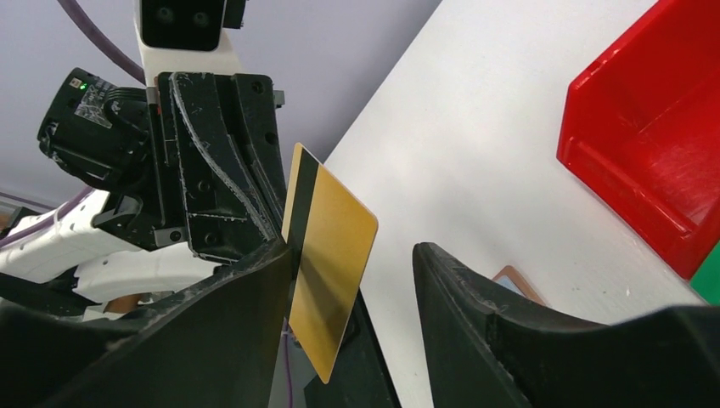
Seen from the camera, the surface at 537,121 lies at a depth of 344 millimeters.
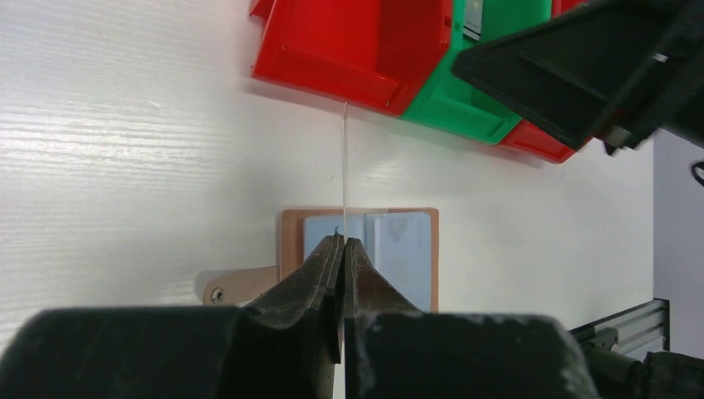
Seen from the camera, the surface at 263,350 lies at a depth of 43 millimeters.
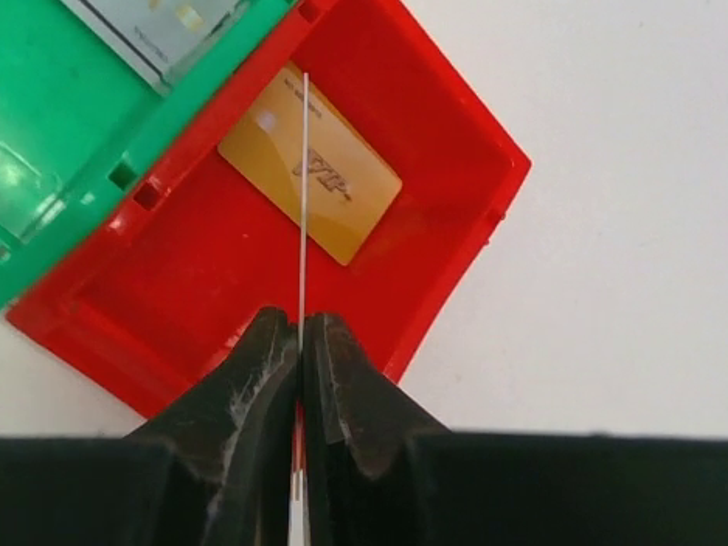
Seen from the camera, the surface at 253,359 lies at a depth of 104 millimeters.
